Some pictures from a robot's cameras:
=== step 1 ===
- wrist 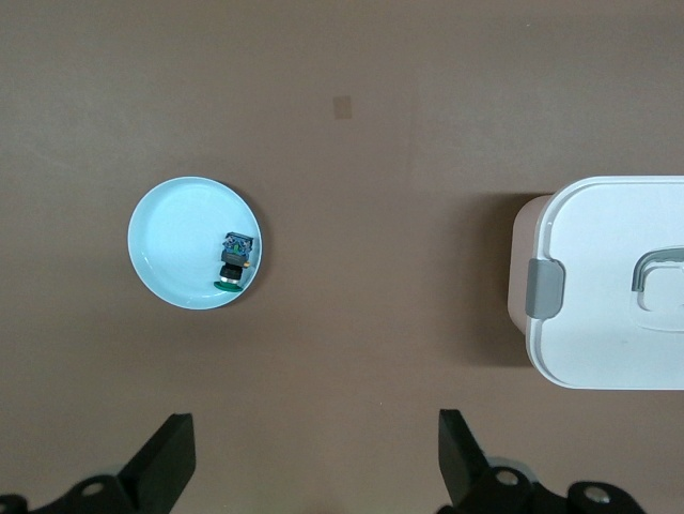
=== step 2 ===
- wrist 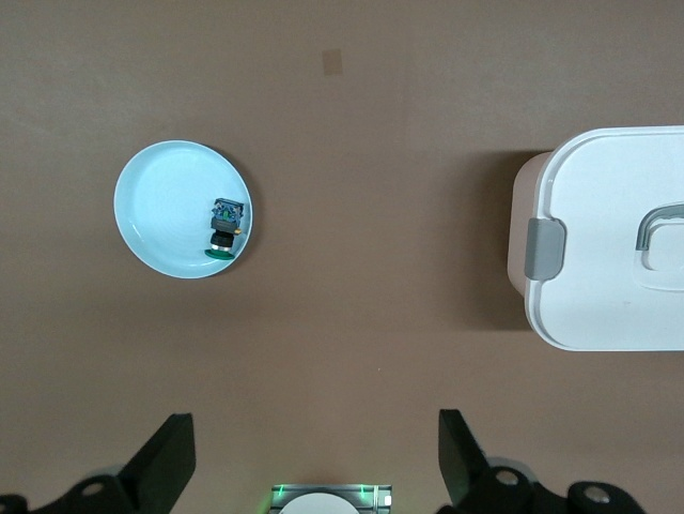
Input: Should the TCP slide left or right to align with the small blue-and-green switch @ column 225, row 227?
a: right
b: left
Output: b
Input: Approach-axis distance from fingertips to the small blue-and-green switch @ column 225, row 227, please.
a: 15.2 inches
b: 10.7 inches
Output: a
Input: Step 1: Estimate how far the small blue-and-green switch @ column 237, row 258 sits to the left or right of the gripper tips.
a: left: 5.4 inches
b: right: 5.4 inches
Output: a
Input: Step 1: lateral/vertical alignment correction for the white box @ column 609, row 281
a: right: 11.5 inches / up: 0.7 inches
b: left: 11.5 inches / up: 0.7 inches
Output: a
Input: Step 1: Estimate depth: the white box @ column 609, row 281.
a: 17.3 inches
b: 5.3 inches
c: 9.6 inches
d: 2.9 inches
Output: a
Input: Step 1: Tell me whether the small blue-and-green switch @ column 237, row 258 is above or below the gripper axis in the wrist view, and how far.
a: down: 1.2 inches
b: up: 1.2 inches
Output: b
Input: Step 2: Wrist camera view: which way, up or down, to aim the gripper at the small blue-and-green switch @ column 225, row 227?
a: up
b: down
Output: a
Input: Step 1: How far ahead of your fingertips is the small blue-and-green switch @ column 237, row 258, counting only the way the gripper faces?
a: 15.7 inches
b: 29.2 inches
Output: a
